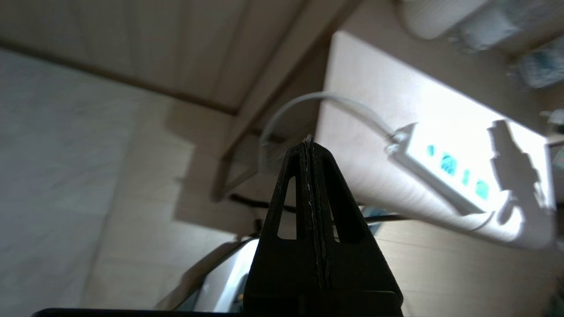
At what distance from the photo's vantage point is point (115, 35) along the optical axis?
2.014 feet

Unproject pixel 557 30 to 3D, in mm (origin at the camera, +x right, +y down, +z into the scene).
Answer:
(460, -222, 467)

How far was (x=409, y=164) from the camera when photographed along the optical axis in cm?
36.9

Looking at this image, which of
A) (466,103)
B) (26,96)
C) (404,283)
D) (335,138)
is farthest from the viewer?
(404,283)

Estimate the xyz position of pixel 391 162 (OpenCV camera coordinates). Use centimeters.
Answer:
(14.6, -0.1, 37.6)

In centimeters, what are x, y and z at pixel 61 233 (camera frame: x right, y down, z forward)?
(-58.5, 18.6, 73.7)

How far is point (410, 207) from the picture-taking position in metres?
0.377

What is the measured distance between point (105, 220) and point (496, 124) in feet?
3.126

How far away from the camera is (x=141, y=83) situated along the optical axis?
0.783m

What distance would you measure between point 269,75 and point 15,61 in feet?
2.471

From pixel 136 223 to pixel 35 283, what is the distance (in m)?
0.264

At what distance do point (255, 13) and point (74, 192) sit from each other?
0.682m

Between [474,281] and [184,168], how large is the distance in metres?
1.448

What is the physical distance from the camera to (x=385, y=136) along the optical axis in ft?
1.253

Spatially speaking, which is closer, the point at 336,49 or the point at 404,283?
the point at 336,49

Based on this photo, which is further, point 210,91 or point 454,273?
point 454,273

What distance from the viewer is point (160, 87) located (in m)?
0.794

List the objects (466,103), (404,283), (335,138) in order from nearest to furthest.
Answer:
(335,138) → (466,103) → (404,283)

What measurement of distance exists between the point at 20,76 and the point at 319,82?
2.995 ft

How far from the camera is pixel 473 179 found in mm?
399

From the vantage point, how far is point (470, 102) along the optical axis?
0.480 metres

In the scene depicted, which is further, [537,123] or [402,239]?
[402,239]

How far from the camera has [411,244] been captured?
1.304 meters
